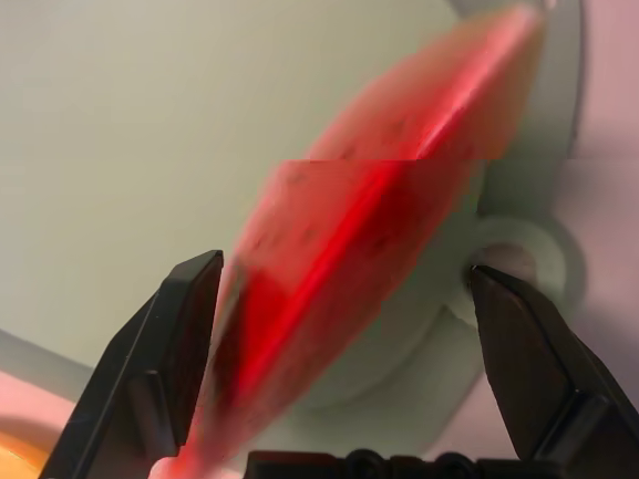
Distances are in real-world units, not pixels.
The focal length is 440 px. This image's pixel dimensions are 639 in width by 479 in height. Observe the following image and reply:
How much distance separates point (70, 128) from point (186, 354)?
13.8cm

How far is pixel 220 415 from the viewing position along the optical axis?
0.102 meters

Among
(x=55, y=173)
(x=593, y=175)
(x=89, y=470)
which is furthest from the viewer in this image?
(x=55, y=173)

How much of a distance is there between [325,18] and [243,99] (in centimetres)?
3.8

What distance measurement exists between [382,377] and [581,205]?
88mm

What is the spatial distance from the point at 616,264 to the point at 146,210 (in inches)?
6.57

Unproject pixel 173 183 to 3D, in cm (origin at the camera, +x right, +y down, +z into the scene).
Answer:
(-5.7, -2.2, 17.0)

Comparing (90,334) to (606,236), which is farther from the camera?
(90,334)

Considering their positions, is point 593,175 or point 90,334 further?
point 90,334

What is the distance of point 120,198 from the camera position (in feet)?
0.592

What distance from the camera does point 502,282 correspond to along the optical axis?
0.110 meters

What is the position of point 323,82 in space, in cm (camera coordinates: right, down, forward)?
(0.1, -5.1, 14.3)

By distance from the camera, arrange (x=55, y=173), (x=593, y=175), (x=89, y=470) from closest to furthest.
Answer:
(x=89, y=470), (x=593, y=175), (x=55, y=173)

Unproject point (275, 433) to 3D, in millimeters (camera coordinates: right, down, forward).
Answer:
(-19, 81, 181)

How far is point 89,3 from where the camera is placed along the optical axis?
16.5 cm

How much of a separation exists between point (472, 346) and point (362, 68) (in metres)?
0.098

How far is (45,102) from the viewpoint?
0.182m

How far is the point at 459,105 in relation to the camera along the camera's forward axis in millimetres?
72

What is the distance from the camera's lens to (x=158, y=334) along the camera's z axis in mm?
84

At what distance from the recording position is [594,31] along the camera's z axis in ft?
0.411

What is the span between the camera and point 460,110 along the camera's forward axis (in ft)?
0.237

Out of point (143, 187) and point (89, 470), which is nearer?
point (89, 470)

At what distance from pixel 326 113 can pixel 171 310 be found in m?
0.085
